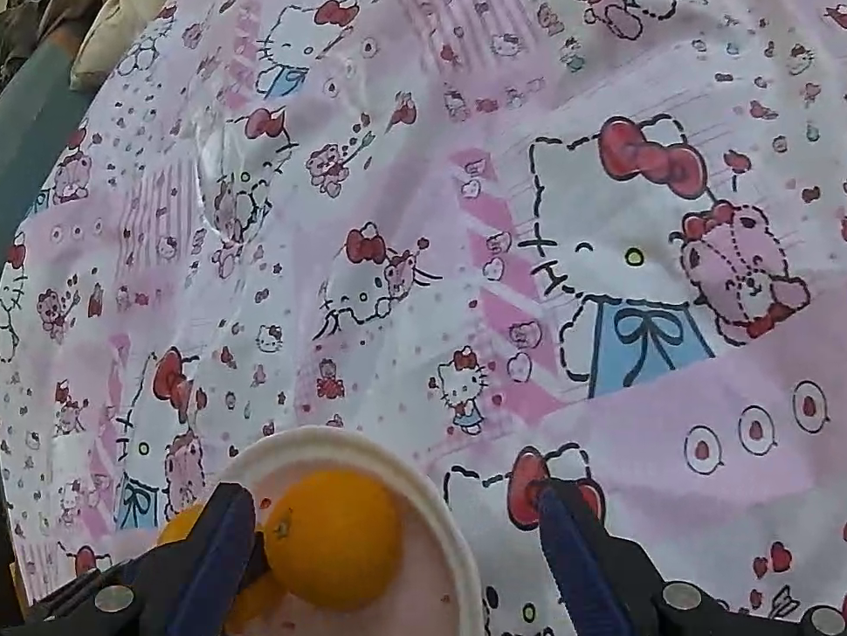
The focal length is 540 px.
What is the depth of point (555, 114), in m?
0.255
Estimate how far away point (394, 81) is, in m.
0.322
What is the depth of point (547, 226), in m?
0.241
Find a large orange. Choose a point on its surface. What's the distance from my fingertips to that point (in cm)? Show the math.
Where the fingertips would meet: pixel (399, 503), depth ≈ 12.9 cm
Large orange: pixel (331, 535), depth ≈ 20.5 cm
Forward = object depth − fingertip depth = 20.5 − 12.9 = 7.6 cm
Right of the fingertips ≈ -2.7 cm
Down from the fingertips ≈ 3.5 cm
Distance = √(forward² + right² + down²) = √(7.6² + (-2.7)² + 3.5²) = 8.8 cm
